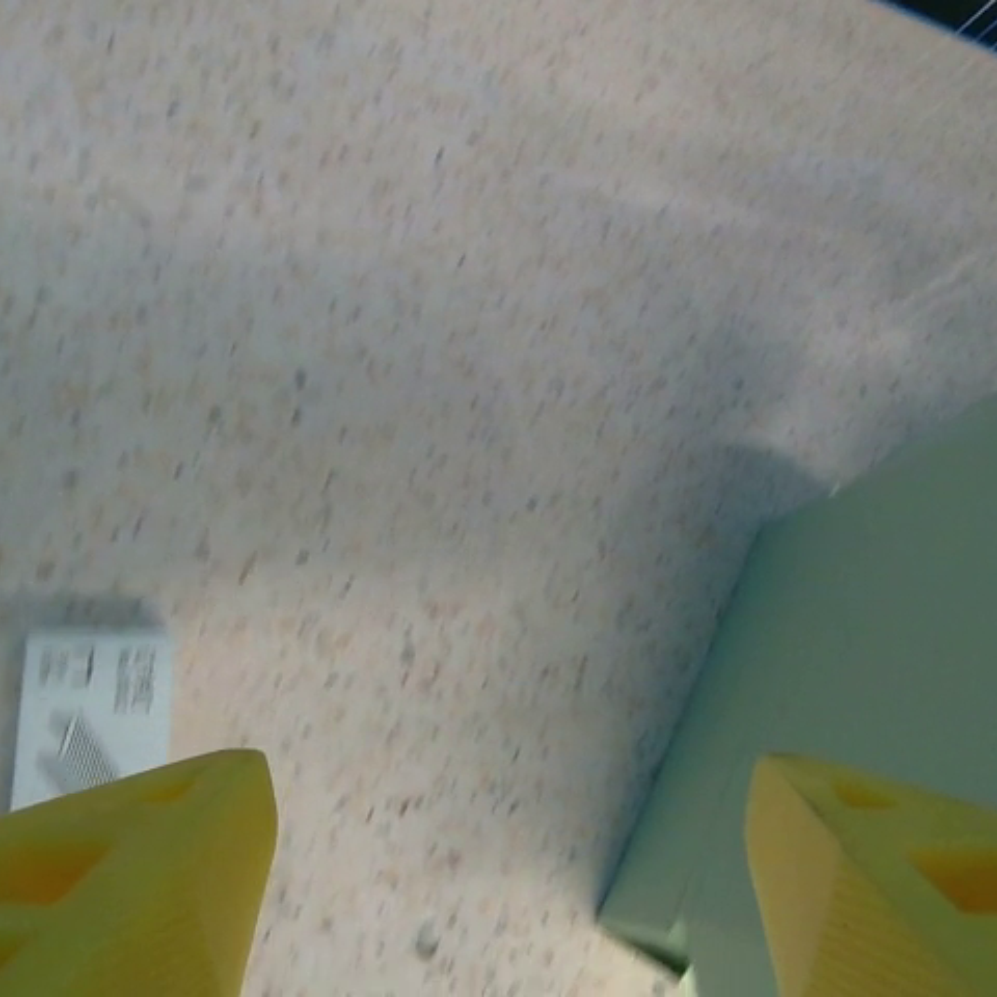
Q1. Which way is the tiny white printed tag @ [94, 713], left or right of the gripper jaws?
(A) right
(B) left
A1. (B)

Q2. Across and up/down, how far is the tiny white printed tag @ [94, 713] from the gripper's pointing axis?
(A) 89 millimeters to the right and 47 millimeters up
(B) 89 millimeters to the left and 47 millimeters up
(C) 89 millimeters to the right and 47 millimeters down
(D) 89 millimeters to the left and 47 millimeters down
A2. (D)

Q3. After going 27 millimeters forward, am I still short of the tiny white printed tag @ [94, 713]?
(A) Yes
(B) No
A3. (A)

